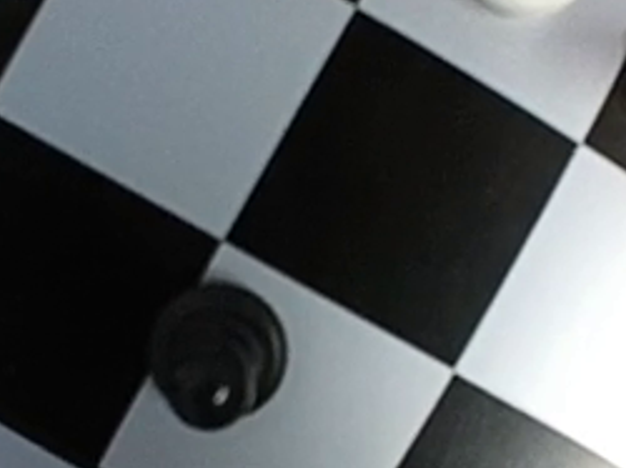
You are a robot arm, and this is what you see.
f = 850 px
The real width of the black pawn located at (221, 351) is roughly 0.6 inches.
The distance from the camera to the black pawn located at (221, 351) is 3.7 inches.
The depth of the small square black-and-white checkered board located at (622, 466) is 4.0 inches.
